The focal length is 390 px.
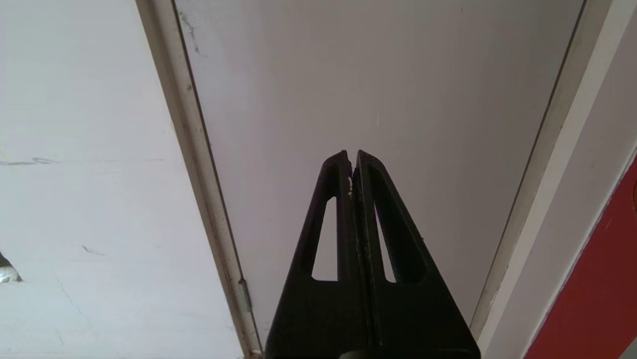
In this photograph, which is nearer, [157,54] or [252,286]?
[157,54]

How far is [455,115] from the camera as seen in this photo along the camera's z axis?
57.5cm

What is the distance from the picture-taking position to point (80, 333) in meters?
0.91

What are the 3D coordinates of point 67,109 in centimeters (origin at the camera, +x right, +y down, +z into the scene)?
(-34.9, -9.8, 54.3)

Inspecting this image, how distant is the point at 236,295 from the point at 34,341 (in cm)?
53.6

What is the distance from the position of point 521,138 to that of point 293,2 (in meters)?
0.39

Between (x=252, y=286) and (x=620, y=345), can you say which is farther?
(x=252, y=286)

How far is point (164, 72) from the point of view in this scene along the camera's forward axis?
1.718 feet

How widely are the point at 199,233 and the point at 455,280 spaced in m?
0.52

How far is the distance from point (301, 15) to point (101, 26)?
24.6 centimetres

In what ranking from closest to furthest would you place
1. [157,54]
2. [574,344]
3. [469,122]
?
[157,54] < [469,122] < [574,344]

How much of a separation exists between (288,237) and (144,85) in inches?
14.48

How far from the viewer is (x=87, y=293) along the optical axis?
0.81m

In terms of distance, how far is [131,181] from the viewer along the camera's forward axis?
619 mm

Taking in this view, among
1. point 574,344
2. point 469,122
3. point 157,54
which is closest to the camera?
point 157,54

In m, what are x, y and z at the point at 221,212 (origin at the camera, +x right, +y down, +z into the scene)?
(-0.173, 0.059, 0.703)

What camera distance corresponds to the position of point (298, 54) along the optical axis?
1.721 ft

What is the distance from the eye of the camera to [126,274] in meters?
0.77

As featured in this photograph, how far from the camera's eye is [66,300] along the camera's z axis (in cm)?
82.5

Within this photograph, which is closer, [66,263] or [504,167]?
[504,167]

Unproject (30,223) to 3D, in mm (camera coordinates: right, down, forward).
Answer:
(-508, 77, 685)

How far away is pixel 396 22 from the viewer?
0.50 meters

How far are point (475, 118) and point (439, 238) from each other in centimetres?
25.1
